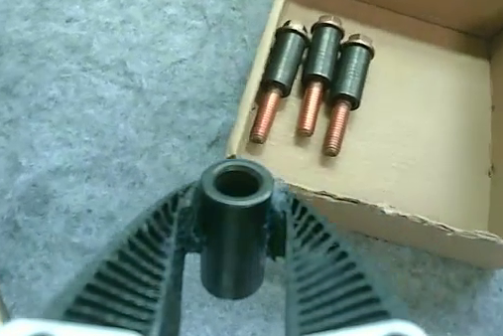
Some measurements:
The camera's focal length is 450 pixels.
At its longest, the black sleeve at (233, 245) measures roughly 39 millimetres.
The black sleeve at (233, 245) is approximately 19 millimetres in width.
